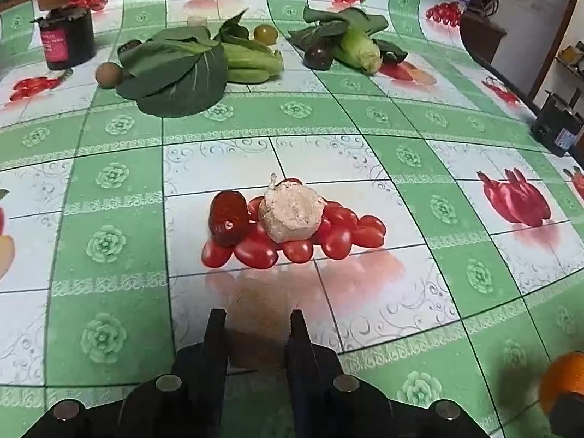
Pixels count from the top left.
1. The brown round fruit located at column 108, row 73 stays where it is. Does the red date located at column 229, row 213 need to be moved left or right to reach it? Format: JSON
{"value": "left"}
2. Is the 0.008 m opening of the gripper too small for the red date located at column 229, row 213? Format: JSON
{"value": true}
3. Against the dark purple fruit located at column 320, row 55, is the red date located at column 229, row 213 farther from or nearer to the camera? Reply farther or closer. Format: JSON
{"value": "closer"}
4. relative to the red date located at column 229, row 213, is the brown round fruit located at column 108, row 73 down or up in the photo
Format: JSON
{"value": "up"}
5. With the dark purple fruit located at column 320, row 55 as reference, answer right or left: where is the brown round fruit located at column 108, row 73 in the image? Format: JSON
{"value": "left"}
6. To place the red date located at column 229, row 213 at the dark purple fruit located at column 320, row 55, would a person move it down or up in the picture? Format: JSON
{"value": "up"}
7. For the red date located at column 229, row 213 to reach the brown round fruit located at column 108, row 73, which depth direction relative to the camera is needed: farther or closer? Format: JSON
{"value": "farther"}
